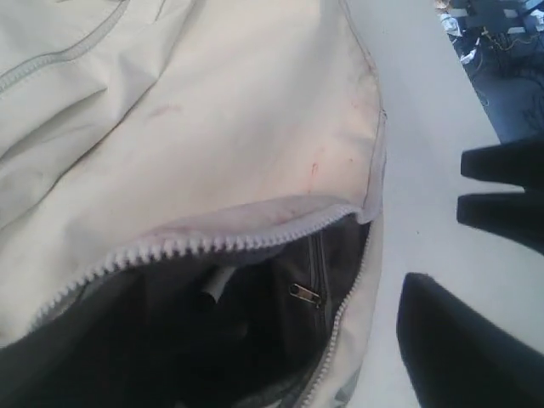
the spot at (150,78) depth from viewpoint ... 305mm
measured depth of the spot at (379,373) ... 414mm
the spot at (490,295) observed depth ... 551mm
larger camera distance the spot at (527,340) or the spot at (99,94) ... The spot at (99,94)
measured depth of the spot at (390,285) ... 464mm
